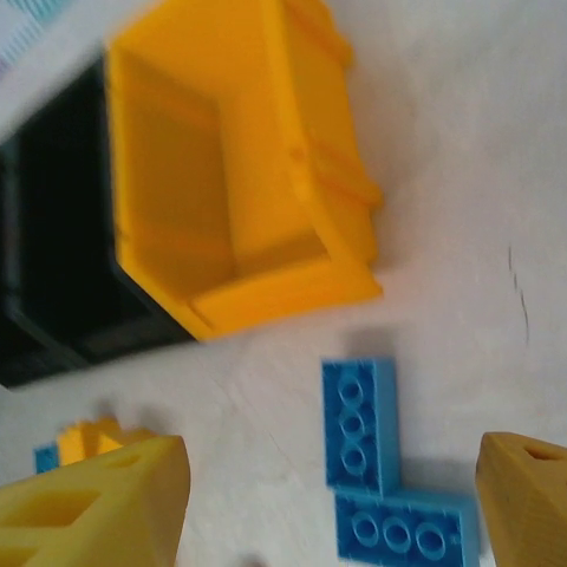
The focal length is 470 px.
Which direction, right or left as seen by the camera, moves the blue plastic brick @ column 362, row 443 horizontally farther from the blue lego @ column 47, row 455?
right
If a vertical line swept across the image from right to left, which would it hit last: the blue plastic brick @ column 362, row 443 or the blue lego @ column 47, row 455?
the blue lego
